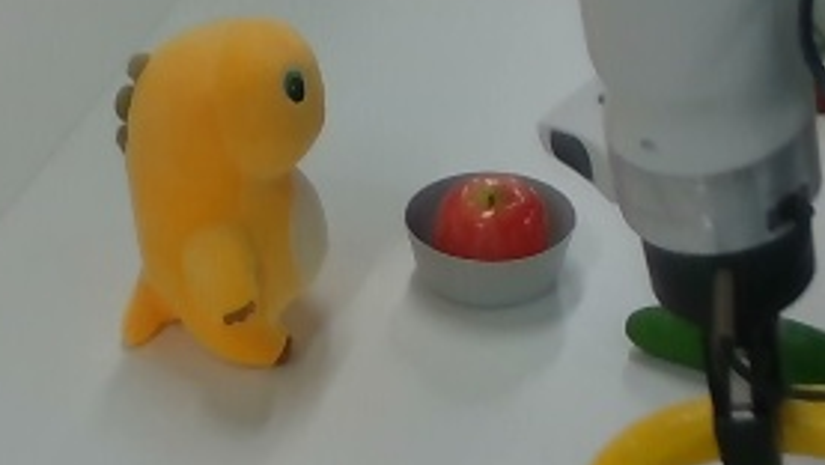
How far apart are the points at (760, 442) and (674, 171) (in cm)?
16.3
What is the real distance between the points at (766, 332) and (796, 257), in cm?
5.4
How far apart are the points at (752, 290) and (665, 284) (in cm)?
3.9
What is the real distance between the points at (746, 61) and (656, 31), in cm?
3.9
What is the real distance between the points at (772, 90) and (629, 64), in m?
0.061
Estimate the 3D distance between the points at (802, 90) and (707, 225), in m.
0.067
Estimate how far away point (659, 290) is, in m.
0.840
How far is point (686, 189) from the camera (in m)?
0.765
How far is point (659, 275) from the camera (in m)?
0.831
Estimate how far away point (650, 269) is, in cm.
84.1
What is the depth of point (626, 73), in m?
0.735
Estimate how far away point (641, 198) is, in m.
0.787
